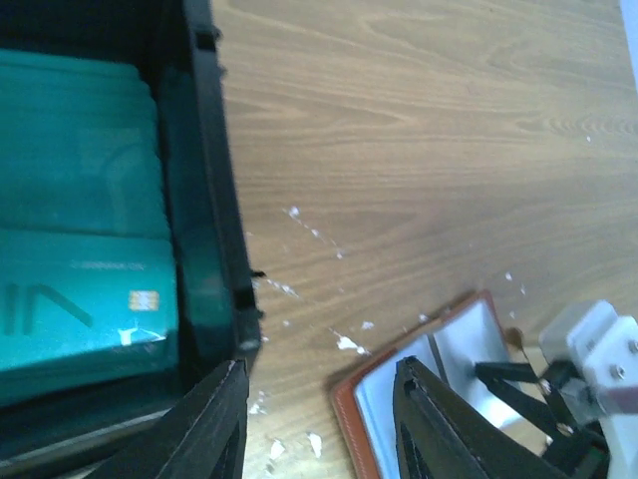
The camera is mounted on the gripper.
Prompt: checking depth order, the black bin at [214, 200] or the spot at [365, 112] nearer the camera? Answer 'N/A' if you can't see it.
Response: the black bin at [214, 200]

